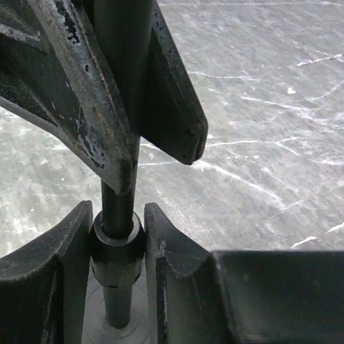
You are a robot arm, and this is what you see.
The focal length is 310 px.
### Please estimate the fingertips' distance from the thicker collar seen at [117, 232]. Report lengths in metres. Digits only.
0.031

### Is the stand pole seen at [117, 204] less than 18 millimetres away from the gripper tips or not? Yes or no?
No

